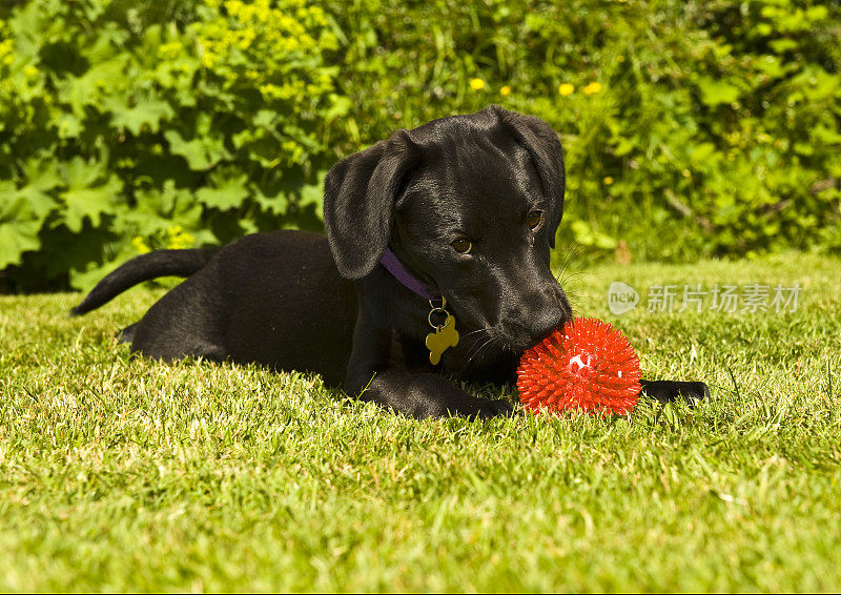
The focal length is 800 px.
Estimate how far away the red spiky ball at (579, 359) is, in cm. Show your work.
Edge pixels: (517, 372), (641, 372)
Actual size ≈ 37.3 cm
Apparent size = 641 - 517 = 124 px
Distance from the camera = focal length * actual size / apparent size = 800 * 37.3 / 124 = 240.6 cm
